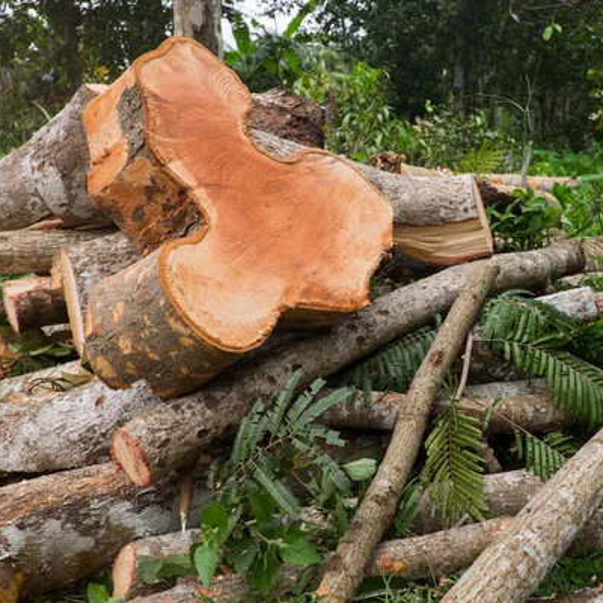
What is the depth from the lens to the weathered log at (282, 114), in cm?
357.2
